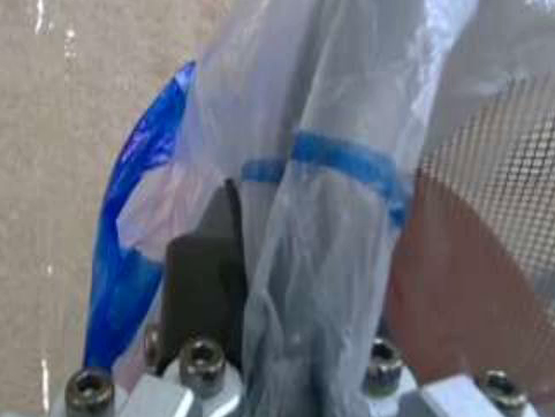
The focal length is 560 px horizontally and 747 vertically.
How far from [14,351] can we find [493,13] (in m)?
0.412

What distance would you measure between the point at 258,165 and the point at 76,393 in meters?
0.049

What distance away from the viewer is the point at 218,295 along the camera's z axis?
0.354 ft

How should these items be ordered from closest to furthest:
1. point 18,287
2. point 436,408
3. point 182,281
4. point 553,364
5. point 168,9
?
1. point 436,408
2. point 182,281
3. point 553,364
4. point 18,287
5. point 168,9

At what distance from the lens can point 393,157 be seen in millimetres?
97

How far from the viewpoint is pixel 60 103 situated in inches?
19.84

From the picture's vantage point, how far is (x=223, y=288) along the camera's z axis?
4.27 inches

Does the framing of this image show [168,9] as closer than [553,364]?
No

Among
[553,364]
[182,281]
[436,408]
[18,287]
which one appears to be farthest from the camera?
[18,287]

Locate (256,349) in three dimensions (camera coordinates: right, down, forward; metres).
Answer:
(-0.004, 0.019, 0.100)

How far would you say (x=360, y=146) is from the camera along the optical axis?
96 millimetres

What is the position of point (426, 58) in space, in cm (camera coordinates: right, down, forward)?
(2.5, -1.9, 9.9)

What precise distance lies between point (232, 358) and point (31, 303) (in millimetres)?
395

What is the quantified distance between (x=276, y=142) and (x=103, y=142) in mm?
433

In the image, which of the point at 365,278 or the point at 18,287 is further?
the point at 18,287

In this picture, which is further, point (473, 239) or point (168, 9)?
point (168, 9)

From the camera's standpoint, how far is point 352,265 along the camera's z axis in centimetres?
9.6

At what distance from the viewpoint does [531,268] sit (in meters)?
0.215

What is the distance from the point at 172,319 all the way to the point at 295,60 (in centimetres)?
4.4

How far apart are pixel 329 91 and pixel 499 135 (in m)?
0.117

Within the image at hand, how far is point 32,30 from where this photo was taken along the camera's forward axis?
0.512 metres

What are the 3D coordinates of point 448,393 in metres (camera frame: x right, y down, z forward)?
(0.026, 0.021, 0.089)

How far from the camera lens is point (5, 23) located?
0.503m
